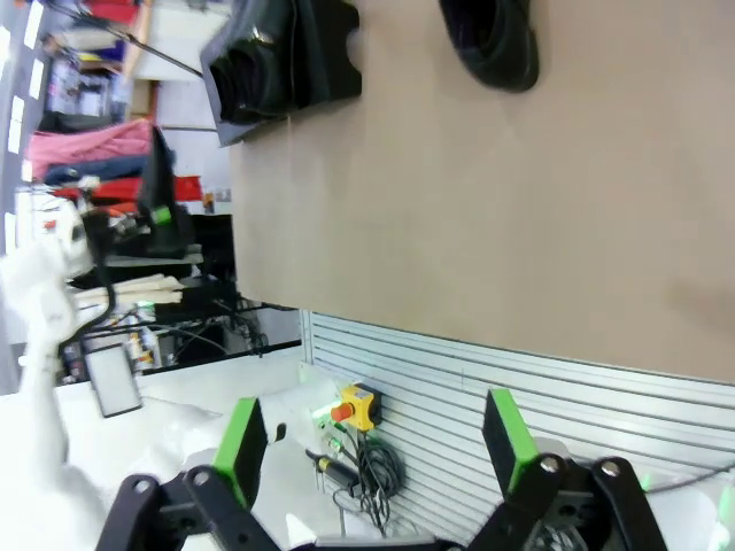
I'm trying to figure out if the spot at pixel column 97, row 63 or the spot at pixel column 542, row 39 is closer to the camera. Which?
the spot at pixel column 542, row 39
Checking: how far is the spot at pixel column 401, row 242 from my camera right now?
~58.3 cm
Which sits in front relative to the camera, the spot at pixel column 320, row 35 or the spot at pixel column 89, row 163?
the spot at pixel column 320, row 35
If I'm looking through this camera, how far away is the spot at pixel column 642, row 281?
~34.1 cm
